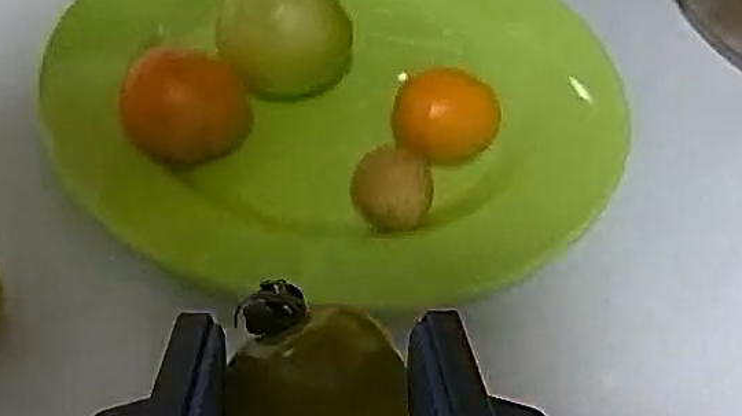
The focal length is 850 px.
<question>Is the small orange located at (444, 114) narrow enough relative to a 3 in gripper opening?
A: No
B: Yes</question>
<answer>B</answer>
<question>On the image's horizontal axis, does the small orange located at (444, 114) fall left or right of the green plate located at (238, 220)?
A: right
B: left</question>
<answer>A</answer>
<question>Relative to the green plate located at (238, 220), is the small orange located at (444, 114) up or down in the image?
A: down
B: up</question>
<answer>B</answer>
